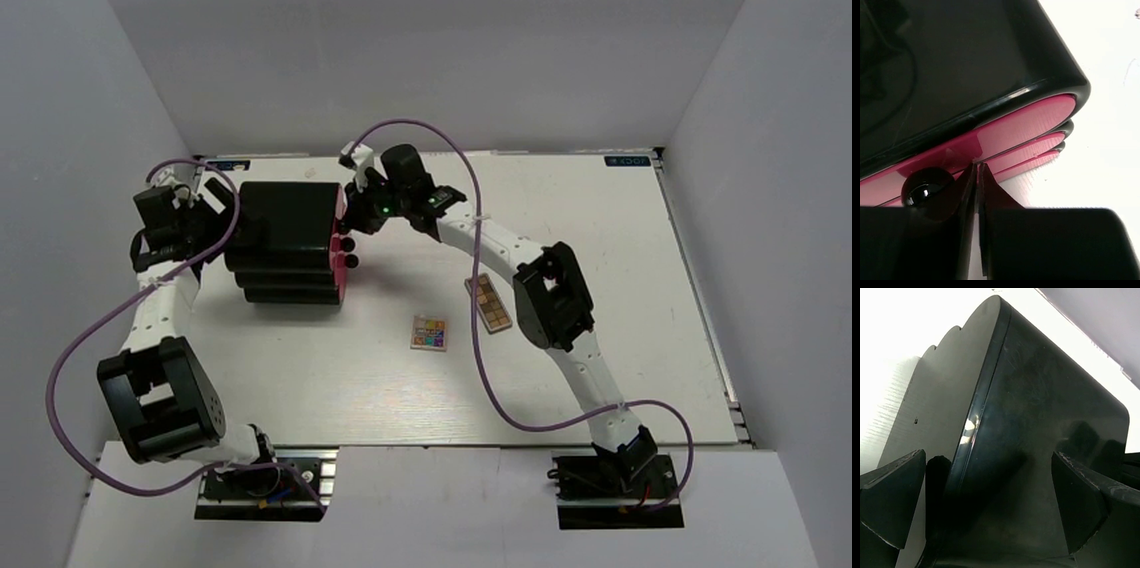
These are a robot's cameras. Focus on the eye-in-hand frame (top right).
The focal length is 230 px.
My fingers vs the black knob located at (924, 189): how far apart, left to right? 2.5 cm left.
